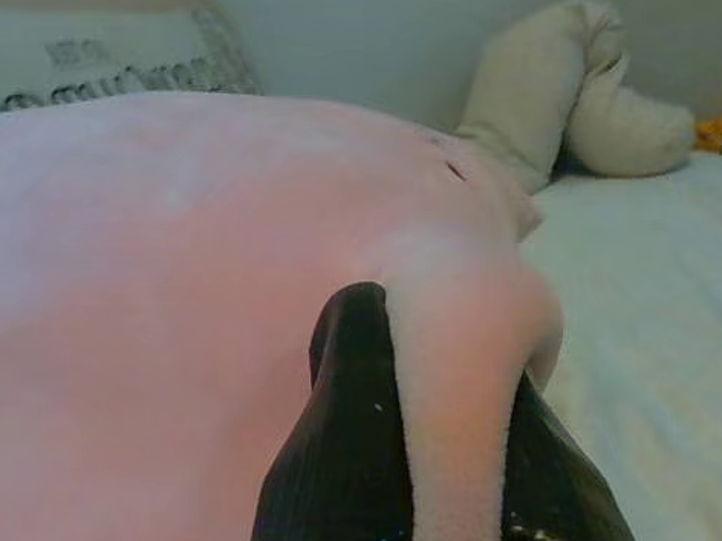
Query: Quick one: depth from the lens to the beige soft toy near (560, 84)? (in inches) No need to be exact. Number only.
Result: 41
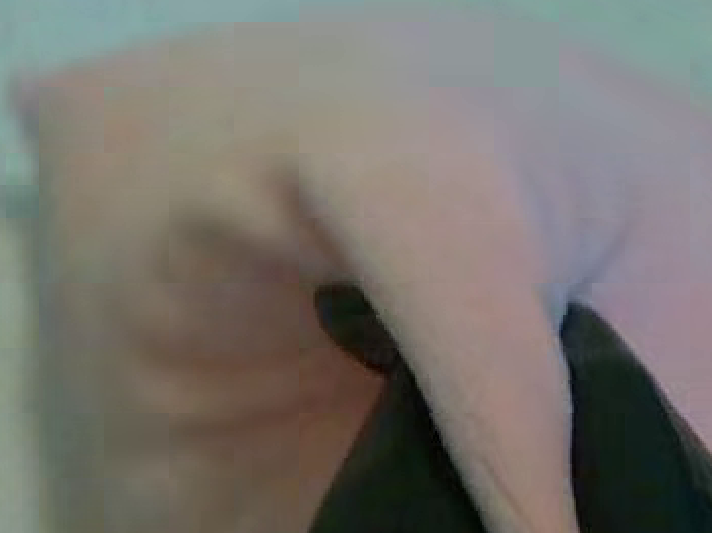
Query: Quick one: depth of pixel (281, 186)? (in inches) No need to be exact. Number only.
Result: 4
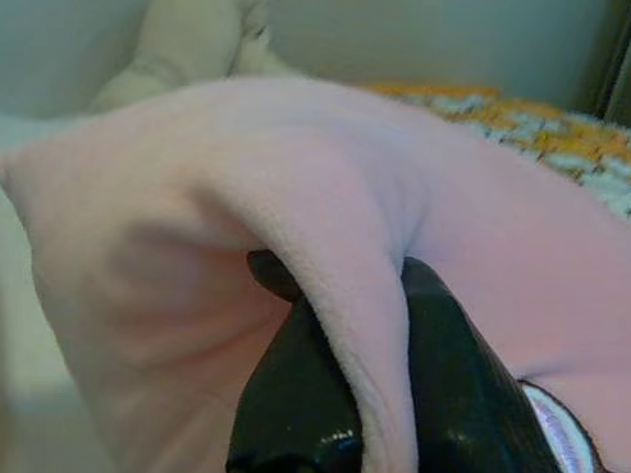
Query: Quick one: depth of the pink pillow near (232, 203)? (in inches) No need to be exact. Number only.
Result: 3
